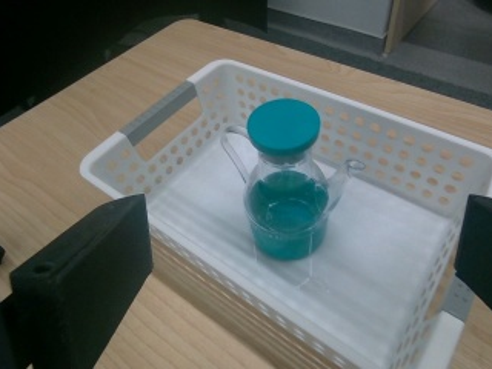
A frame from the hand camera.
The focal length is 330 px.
If the arm was aimed at the teal lid but stopped at the grey strip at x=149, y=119, on which side of its target did it miss, left or right?
left

If this photo were flipped top-to-bottom, which side of the teal lid would the grey strip be on: right or left?
left

